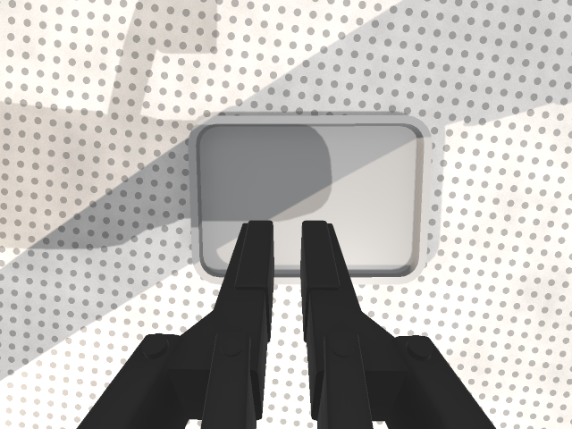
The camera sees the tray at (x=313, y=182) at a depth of 18.4 cm.
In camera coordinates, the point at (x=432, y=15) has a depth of 17.7 cm.
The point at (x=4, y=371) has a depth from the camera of 20.1 cm.
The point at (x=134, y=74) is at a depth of 18.1 cm.
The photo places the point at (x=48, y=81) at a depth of 18.1 cm.
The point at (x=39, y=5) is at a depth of 17.7 cm.
